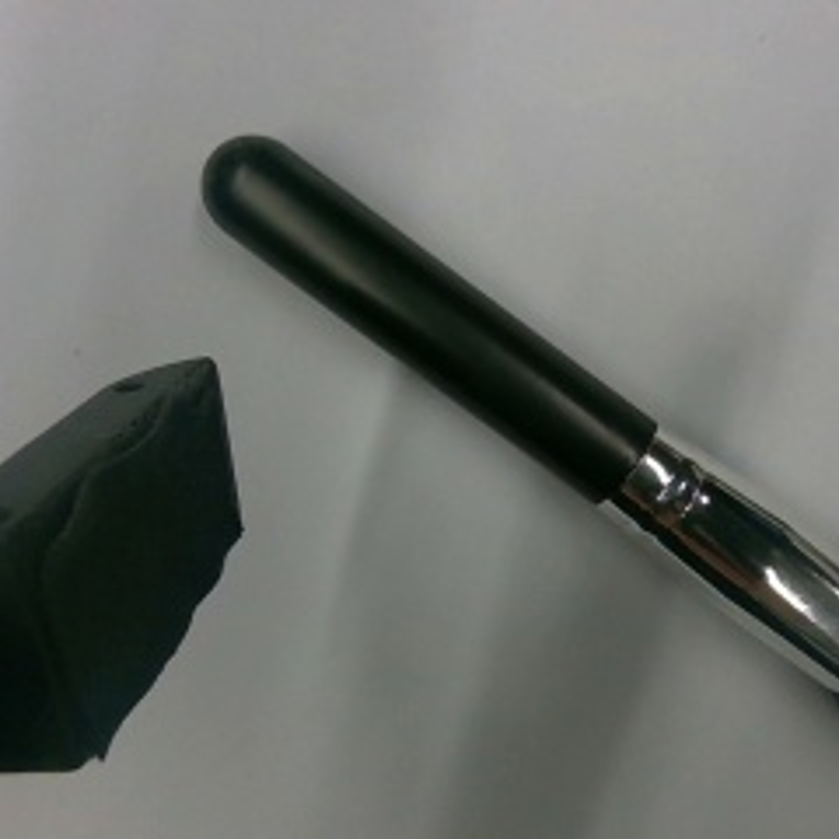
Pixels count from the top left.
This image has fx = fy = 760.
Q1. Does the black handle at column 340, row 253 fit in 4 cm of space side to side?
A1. Yes.

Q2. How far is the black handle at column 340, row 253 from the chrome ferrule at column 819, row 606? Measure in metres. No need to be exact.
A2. Roughly 0.09 m.

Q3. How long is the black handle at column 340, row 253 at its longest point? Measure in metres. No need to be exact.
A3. Roughly 0.08 m.

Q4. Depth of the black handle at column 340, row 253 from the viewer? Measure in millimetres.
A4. Roughly 114 mm.

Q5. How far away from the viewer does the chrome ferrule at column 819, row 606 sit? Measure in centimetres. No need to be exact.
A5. Roughly 12 cm.

